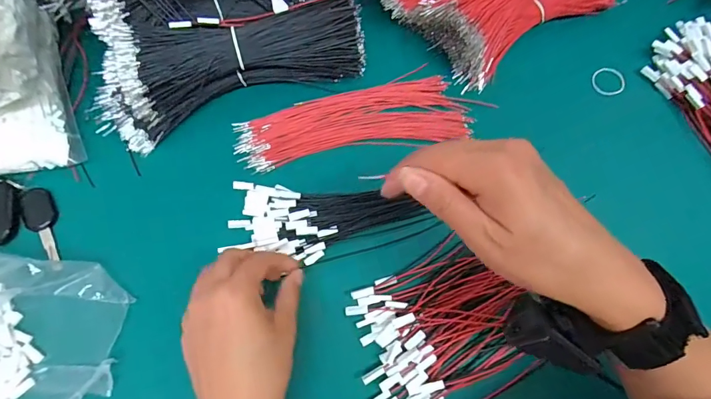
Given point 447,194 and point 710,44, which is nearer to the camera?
point 447,194

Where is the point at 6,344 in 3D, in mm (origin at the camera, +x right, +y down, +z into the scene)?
(-285, 119, 342)

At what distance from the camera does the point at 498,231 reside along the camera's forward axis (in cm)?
22.0

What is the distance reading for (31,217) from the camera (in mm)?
384

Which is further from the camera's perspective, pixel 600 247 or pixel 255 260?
pixel 255 260

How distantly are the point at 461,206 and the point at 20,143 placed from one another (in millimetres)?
397

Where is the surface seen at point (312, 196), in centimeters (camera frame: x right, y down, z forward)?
(-4.1, -0.3, 39.6)

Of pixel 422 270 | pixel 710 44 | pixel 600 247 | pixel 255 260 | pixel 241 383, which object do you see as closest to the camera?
pixel 600 247

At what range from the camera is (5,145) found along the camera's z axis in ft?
1.238

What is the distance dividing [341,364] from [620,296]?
0.224m

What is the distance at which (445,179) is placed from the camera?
233mm

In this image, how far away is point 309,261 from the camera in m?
0.379

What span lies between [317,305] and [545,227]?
0.221 metres

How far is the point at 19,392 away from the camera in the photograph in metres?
0.334

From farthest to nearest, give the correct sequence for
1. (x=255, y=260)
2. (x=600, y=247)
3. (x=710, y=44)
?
(x=710, y=44), (x=255, y=260), (x=600, y=247)

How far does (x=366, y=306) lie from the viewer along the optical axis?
36.4 centimetres

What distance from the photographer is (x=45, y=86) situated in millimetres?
394

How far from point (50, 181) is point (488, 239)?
15.74 inches

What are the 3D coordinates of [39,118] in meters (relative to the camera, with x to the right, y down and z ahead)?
(-0.290, -0.075, 0.383)

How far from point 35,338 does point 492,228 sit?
378mm

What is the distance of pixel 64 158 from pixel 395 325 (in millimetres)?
343

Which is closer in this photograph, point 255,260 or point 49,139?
point 255,260

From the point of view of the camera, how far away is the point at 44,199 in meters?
0.391
